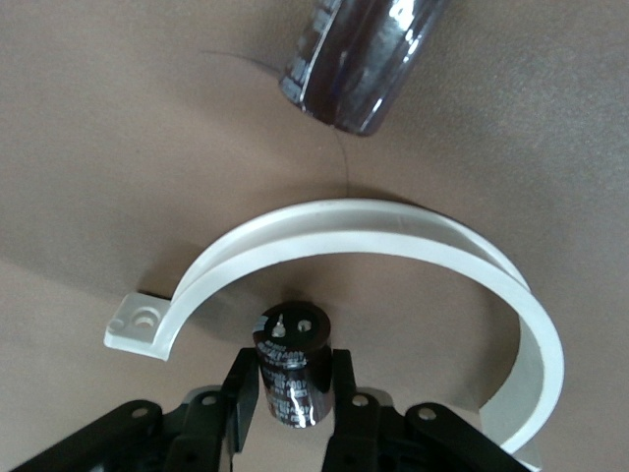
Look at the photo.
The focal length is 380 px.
Operator: What length does the electrolytic capacitor located at [292, 365] have? Answer in centimeters.
Robot: It's 5.1 centimeters long.
Operator: Estimate the distance from the camera to the electrolytic capacitor located at [292, 365]. Answer in centimeters.
Robot: Maybe 13.5 centimeters.
Operator: narrower than 4 centimeters, the electrolytic capacitor located at [292, 365]? True or false?
Robot: true
